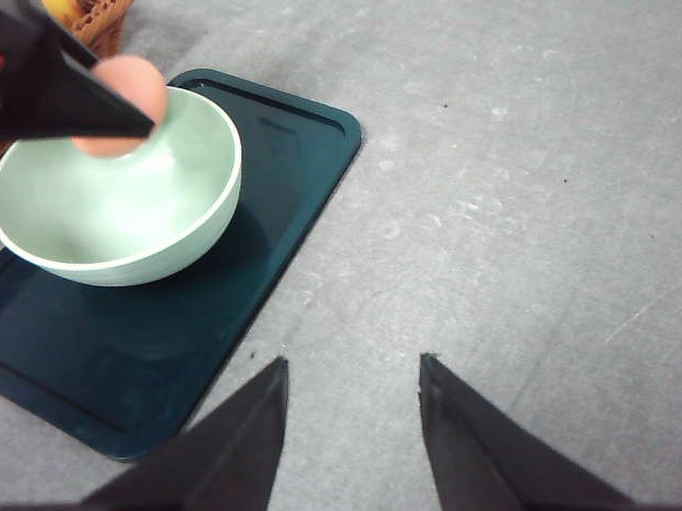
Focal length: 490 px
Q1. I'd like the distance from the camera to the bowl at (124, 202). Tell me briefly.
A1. 12.6 inches from the camera.

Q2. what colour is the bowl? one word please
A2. green

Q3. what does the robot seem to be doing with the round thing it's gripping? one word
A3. placing

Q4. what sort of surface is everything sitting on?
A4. a grey, speckled flat surface

